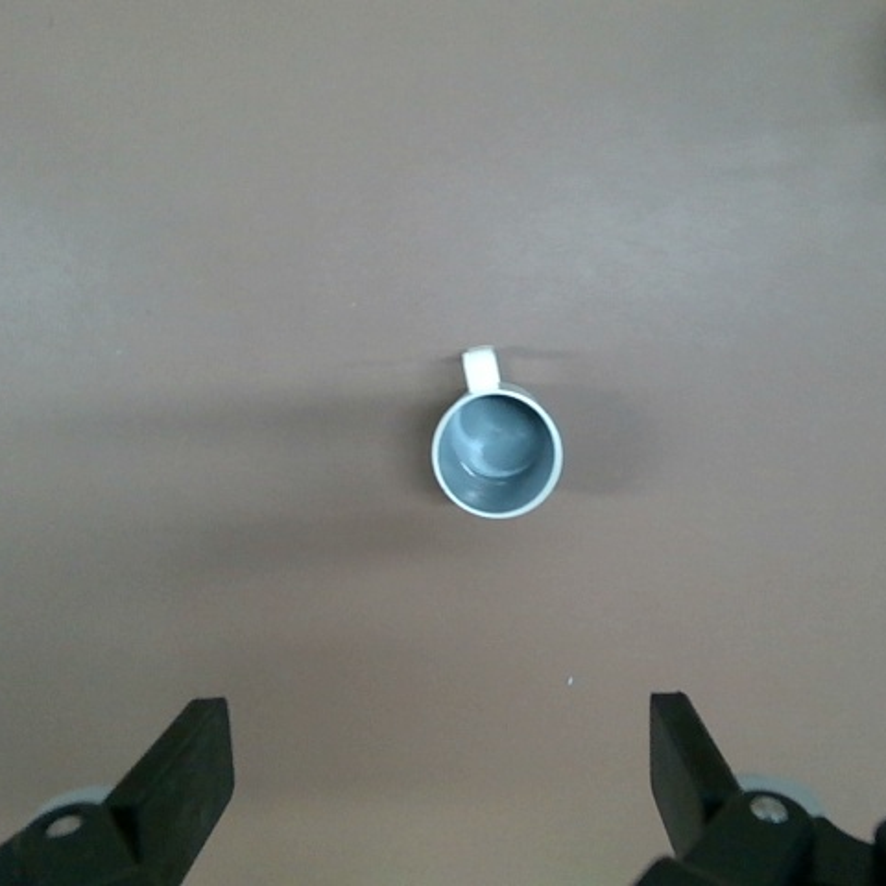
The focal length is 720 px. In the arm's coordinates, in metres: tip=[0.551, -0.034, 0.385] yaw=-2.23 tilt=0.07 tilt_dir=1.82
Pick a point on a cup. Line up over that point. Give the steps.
Cup: at (495, 442)
Where the gripper would land: (492, 438)
Offset right in the picture ≈ 0.002 m
Offset up in the picture ≈ -0.003 m
Picture right, in the arm's axes = (cos(yaw), sin(yaw)) = (cos(-2.23), sin(-2.23)) = (-0.612, -0.790)
Picture up, in the arm's axes = (-sin(yaw), cos(yaw)) = (0.790, -0.612)
Move = offset right × picture right + offset up × picture up = 0.002 × (-0.612, -0.790) + (-0.003) × (0.790, -0.612) = (-0.004, 0.000) m
New position = tip + move = (0.551, -0.034) + (-0.004, 0.000) = (0.547, -0.034) m
Length of the move = √((-0.004)² + 0.000²) = 0.004 m
Lined up to begin with (within 0.02 m)? 0.004 < 0.02, so yes
